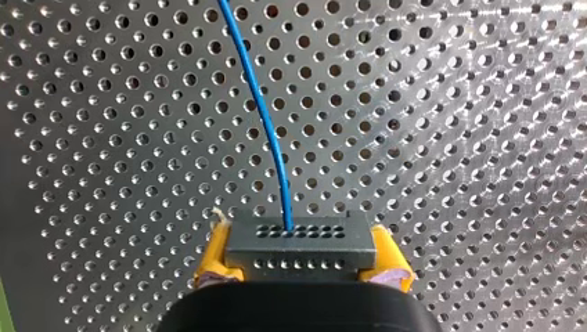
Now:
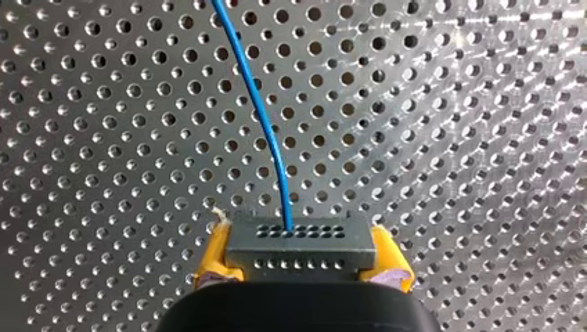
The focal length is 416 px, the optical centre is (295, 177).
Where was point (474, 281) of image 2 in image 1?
[485, 263]
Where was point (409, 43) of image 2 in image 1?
[424, 34]
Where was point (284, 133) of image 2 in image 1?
[303, 121]
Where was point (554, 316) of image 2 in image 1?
[562, 297]
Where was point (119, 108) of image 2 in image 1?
[147, 98]
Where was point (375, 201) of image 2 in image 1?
[390, 186]
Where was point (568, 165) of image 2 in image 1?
[577, 151]
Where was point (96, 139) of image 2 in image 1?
[124, 127]
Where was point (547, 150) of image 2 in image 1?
[557, 136]
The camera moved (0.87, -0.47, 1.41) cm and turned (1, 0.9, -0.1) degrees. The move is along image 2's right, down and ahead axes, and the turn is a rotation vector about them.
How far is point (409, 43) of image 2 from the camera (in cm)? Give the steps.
In image 1: (424, 34)
Lens distortion: small
Corrected for the turn = (424, 34) rotated by (-1, -0.9, 0.1) degrees = (416, 43)
Disparity in x = 416 − 409 = 7 px, too small to triangulate
Depth ≈ 27.0 cm
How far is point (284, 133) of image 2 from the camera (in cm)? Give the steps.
In image 1: (303, 121)
Lens distortion: small
Corrected for the turn = (303, 121) rotated by (-1, -0.9, 0.1) degrees = (297, 128)
Disparity in x = 297 − 284 = 13 px
Pixels from centre = 297 − 295 = 2 px
Depth = (focal length × move right − pixels from centre × move ahead) / disparity = (416 × 0.87 − 2 × 1.41) / 13 = (361.92 − 2.82) / 13 = 359.1 / 13 = 27.6 cm
